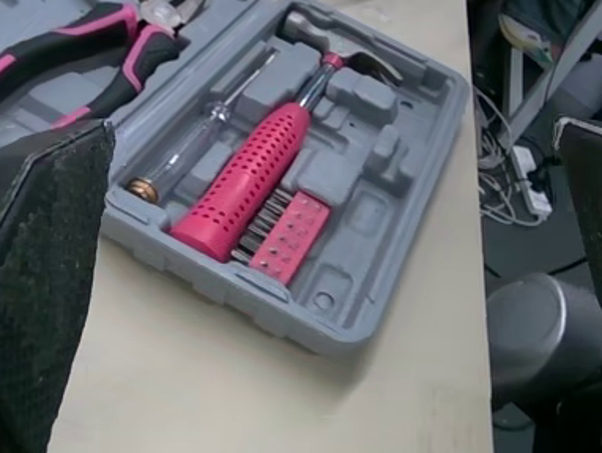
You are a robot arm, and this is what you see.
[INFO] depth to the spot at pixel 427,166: 29.8 centimetres.
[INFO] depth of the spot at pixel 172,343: 21.9 centimetres.
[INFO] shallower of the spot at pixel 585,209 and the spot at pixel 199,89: The spot at pixel 585,209.
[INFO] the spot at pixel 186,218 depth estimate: 23.4 centimetres.
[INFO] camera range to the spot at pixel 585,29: 119.3 centimetres.
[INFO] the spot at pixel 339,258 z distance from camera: 25.1 centimetres.
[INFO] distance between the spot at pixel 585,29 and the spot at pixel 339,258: 116.2 centimetres.
